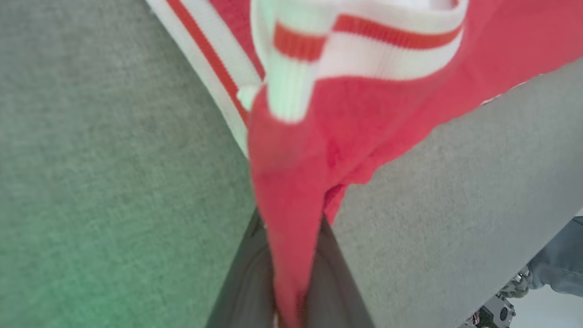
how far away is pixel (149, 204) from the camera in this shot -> Close to 10 centimeters.
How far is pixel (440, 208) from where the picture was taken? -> The depth is 16 centimeters.
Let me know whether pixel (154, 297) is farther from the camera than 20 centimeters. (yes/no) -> No.
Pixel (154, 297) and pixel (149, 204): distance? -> They're about 3 centimeters apart.
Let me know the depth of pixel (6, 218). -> Close to 9 centimeters.
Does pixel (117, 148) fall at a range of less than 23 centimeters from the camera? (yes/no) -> Yes.
